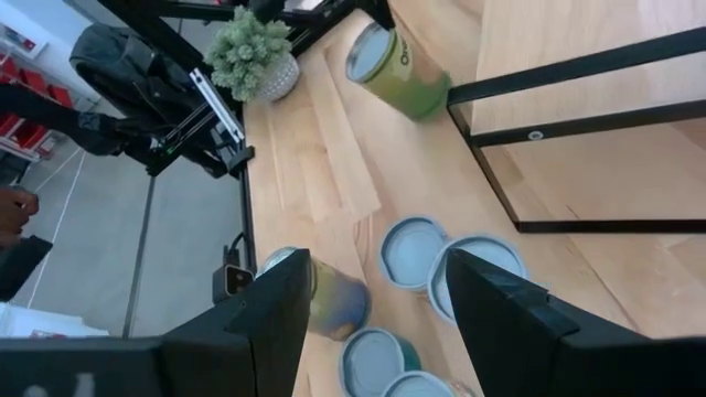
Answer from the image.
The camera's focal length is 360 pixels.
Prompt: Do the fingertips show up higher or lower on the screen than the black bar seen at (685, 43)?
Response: lower

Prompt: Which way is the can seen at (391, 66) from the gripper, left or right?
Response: right

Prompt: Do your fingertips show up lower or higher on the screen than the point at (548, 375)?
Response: higher

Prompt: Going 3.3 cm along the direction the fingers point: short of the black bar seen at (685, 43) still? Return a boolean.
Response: true

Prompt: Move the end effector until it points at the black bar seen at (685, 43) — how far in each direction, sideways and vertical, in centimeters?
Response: 11.3 cm to the right; 6.4 cm up

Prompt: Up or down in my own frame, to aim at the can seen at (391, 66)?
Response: up

